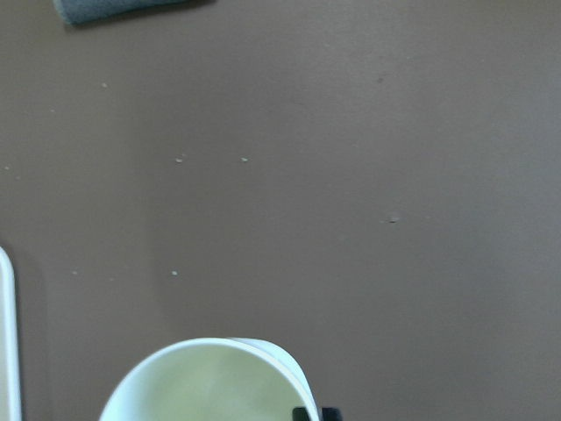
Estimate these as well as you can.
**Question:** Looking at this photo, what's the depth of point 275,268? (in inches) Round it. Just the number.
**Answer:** 10

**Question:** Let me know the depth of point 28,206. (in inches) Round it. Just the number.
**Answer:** 12

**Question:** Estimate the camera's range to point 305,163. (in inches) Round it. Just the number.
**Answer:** 11

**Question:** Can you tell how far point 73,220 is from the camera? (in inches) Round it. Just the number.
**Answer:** 11

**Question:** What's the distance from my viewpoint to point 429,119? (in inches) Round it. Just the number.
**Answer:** 10

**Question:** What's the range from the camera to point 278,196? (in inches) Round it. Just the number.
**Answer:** 11

